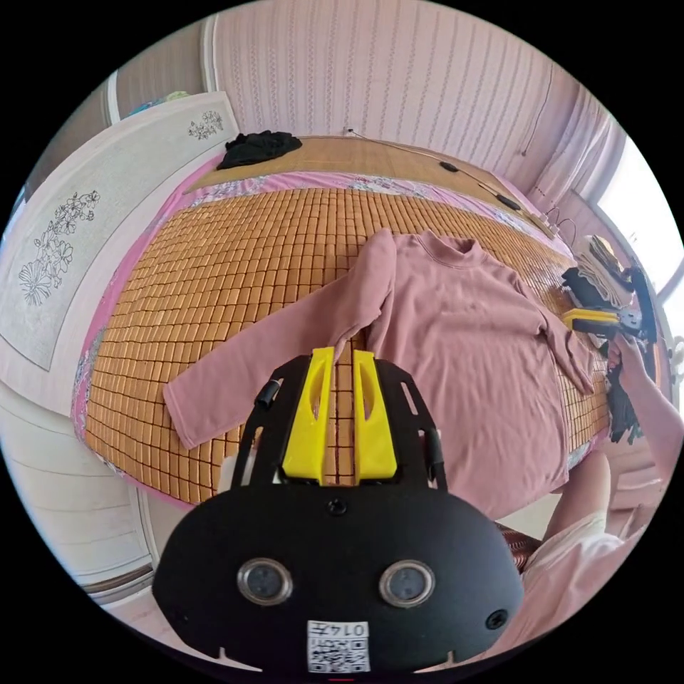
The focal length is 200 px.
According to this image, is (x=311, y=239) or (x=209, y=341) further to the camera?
(x=311, y=239)

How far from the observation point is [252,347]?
30.9 centimetres

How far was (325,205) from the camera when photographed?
0.51m

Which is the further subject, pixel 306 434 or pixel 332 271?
pixel 332 271

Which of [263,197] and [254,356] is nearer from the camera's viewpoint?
[254,356]

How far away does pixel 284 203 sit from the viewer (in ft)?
1.68

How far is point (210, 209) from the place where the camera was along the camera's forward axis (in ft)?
1.68

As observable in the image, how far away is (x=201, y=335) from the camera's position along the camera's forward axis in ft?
1.03

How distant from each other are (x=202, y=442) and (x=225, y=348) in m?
0.16

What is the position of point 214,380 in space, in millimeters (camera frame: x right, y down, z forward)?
(-209, 51, 283)

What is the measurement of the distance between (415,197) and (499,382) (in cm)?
68.9

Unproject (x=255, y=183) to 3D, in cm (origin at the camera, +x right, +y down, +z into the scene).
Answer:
(-36.0, -67.0, 59.9)

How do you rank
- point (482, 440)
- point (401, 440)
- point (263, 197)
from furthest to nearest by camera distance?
point (263, 197) → point (482, 440) → point (401, 440)

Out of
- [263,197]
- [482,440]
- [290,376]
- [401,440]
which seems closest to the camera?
[401,440]

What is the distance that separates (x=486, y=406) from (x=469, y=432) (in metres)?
0.06

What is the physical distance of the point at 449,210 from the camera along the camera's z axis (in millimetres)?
574

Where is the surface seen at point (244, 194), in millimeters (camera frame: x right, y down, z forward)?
(-372, -574, 556)

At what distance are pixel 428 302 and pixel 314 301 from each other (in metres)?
0.22

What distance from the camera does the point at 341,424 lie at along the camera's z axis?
277mm

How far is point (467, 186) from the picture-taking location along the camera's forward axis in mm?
743

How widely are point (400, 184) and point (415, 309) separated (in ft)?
2.19

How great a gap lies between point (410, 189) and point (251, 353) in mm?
833

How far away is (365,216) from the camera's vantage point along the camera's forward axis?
1.618 ft
